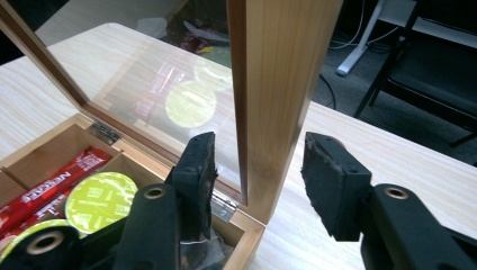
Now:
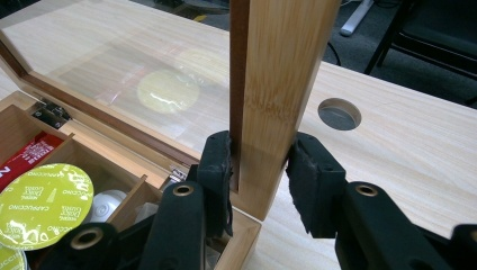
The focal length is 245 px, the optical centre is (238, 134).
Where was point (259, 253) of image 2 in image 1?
[258, 258]
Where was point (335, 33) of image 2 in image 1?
[332, 72]
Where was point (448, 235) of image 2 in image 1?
hidden
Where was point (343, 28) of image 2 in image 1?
[339, 68]
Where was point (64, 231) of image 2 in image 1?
hidden
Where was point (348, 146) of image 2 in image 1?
hidden
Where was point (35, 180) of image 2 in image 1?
[96, 183]
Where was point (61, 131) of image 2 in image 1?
[112, 147]
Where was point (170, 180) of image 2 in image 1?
hidden
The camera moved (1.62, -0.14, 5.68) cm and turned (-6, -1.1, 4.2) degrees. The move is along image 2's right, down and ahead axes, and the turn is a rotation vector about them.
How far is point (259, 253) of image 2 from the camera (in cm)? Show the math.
Same point in image 1: (258, 258)
Lens distortion: small
Corrected for the turn = (258, 258) rotated by (6, 1.1, -4.2) degrees = (269, 226)
Shift in y = 226 - 253 = -27 px
Pixels from centre = 226 - 134 = 92 px
Depth = (focal length * move down - pixels from centre * move ahead) / shift = (245 * (-0.14) - 92 * 5.68) / (-27) = (-34.3 - 522.56) / (-27) = -556.86 / (-27) = 20.6 cm
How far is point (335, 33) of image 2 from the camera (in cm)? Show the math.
Same point in image 1: (332, 72)
Lens distortion: small
Corrected for the turn = (332, 72) rotated by (6, 1.1, -4.2) degrees = (335, 36)
Shift in y = 36 - 33 = 3 px, too small to triangulate
Estimated depth ~ 148.1 cm
